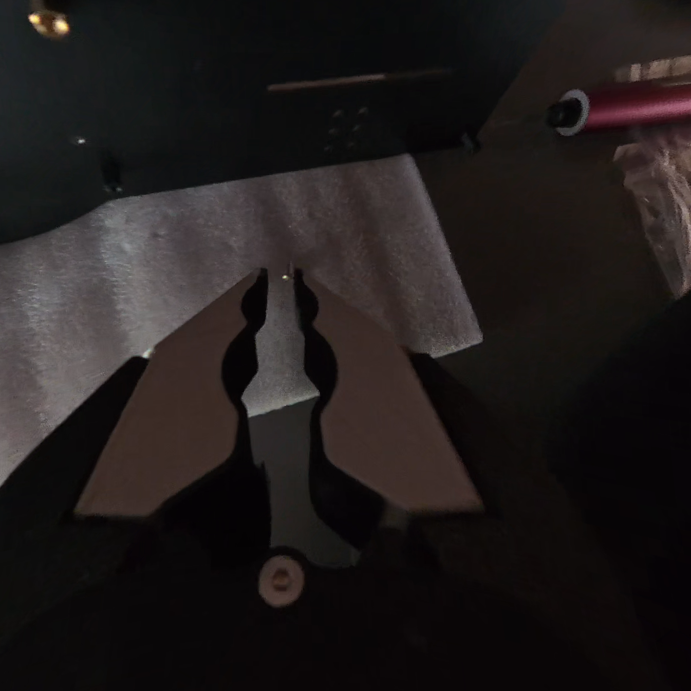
Query: what is distance of the spot at pixel (x=529, y=334) to the camera
Result: ~18.3cm
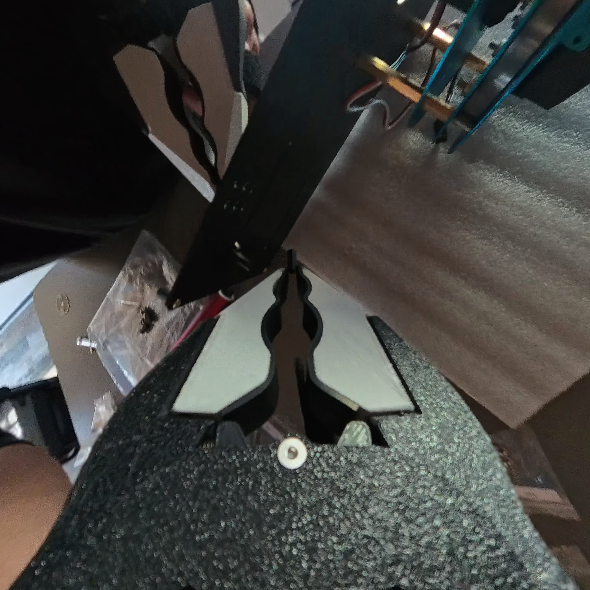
Query: what is distance of the spot at pixel (x=555, y=181) to the camera
Result: ~15.5cm
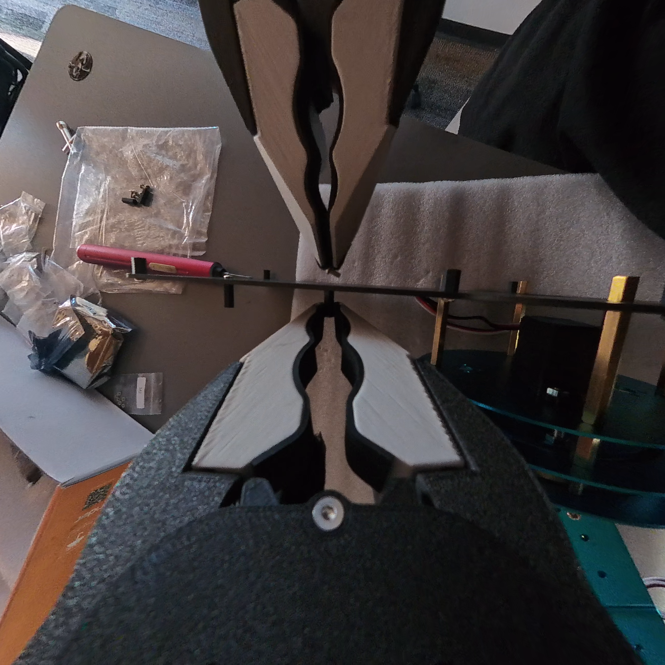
Query: what is distance of the spot at pixel (x=293, y=210) to the camera
Result: ~13.5cm
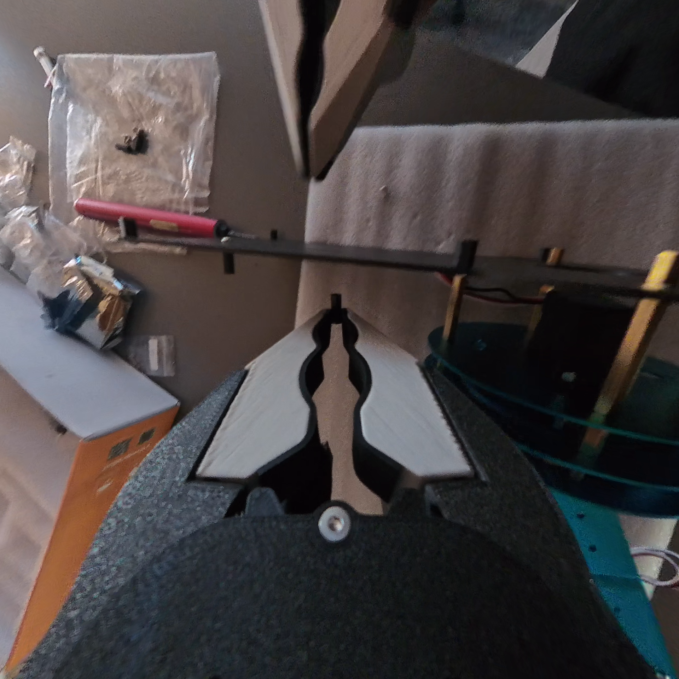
Query: what is distance of the spot at pixel (x=643, y=534) to the camera
Result: ~19.2cm
